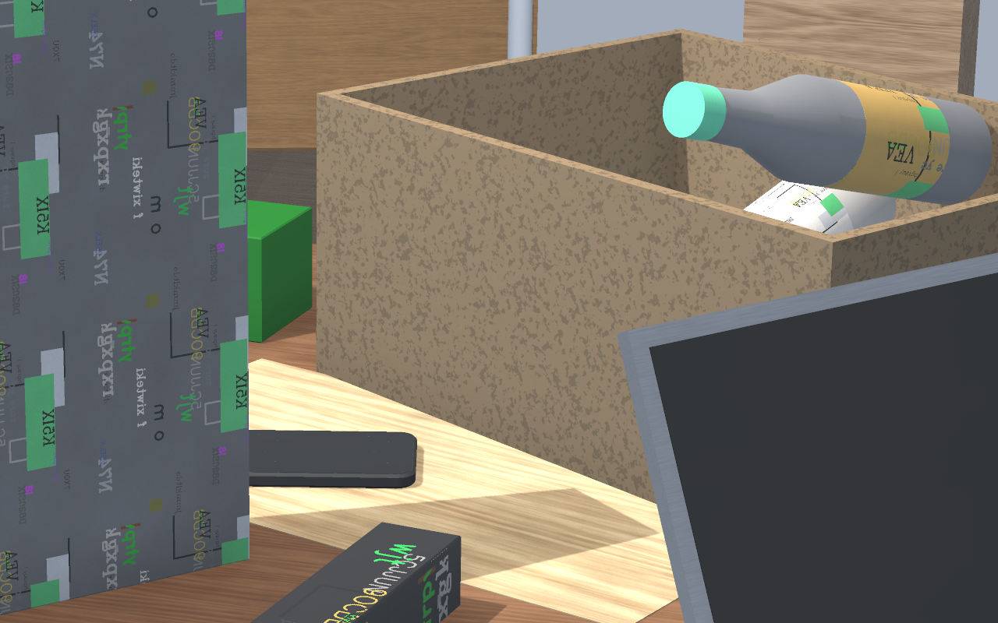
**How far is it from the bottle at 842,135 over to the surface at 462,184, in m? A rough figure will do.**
0.2m

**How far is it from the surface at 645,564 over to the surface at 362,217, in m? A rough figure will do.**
0.3m

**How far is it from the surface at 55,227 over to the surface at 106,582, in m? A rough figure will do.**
0.2m

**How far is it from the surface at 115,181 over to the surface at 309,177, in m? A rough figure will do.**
4.3m

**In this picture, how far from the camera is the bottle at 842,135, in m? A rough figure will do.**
1.6m

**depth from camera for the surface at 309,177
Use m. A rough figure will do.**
5.7m

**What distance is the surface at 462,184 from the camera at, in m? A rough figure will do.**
1.7m

